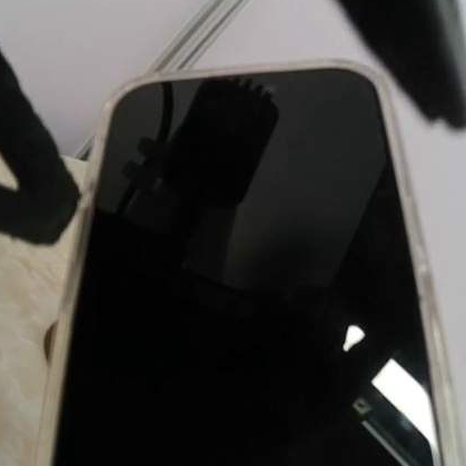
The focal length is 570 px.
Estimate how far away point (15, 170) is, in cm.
13.1
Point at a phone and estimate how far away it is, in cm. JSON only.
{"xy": [248, 344], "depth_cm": 10.6}
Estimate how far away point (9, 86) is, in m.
0.129
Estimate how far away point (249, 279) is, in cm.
11.4
